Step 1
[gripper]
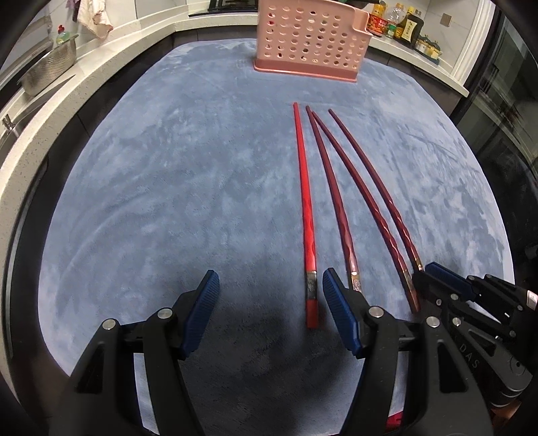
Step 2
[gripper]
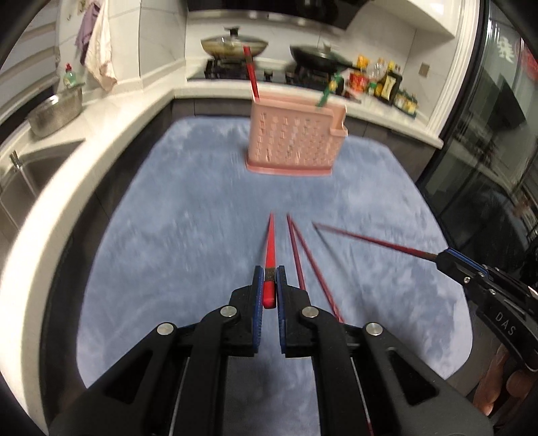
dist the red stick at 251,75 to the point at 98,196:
37.6 cm
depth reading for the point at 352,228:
34.2 cm
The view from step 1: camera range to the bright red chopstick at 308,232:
15.3 cm
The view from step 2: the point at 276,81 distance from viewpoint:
73.4 cm
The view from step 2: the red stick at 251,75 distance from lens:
29.7 cm
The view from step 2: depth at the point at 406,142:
81.5 cm
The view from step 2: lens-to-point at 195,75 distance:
68.3 cm
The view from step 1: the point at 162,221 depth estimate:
14.9 cm
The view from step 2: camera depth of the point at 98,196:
31.5 cm
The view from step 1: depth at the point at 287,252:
14.7 cm
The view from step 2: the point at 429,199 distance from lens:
99.9 cm
